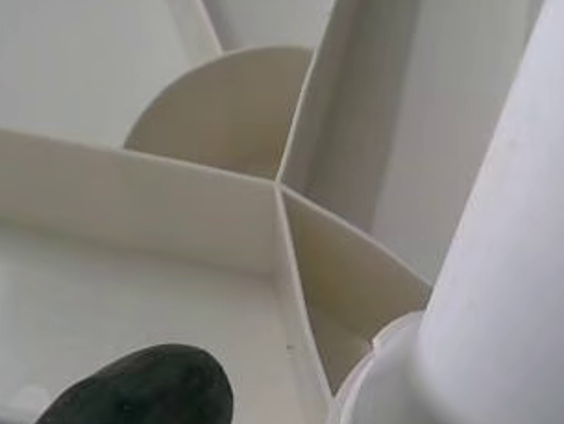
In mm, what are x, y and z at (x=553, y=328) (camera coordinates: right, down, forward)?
(22, 9, 57)

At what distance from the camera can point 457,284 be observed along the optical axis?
6.4 centimetres

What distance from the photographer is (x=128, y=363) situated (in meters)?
0.08

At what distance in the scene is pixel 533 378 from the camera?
5.7 centimetres

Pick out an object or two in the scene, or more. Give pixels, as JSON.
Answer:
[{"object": "ribbed underside", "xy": [63, 134]}]

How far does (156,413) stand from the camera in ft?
0.24

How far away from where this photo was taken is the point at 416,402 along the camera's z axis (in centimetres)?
6.9

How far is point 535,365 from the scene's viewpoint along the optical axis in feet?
0.19

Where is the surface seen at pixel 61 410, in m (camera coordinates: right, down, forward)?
(-0.020, 0.019, 0.072)

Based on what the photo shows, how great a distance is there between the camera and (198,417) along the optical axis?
0.08 m

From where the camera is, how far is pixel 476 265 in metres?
0.06
